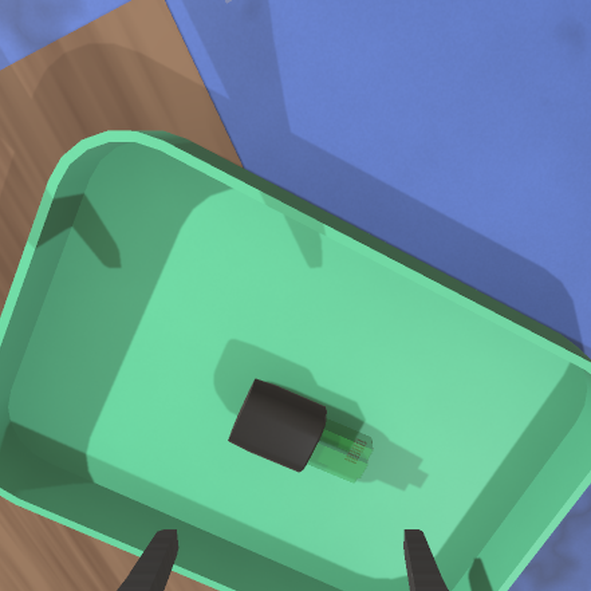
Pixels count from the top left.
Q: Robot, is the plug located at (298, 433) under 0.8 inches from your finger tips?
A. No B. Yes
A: A
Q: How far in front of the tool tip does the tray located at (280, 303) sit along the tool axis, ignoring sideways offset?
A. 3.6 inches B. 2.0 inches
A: B
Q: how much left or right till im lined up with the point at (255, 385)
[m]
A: left 0.012 metres
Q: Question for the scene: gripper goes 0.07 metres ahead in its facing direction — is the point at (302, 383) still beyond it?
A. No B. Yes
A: A
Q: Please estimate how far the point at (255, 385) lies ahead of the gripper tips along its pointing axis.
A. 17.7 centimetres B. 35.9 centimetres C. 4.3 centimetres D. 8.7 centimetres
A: C
